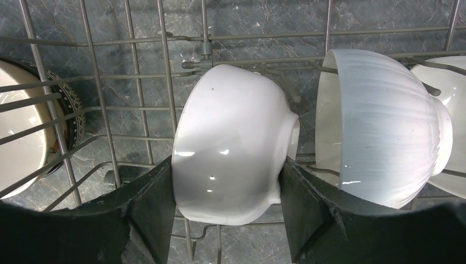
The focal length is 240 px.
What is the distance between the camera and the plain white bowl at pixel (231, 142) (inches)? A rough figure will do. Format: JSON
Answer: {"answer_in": 5}
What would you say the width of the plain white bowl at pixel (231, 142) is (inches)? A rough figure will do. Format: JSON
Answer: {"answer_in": 2}
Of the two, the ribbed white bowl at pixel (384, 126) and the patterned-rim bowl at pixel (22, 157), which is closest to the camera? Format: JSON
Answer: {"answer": "ribbed white bowl"}
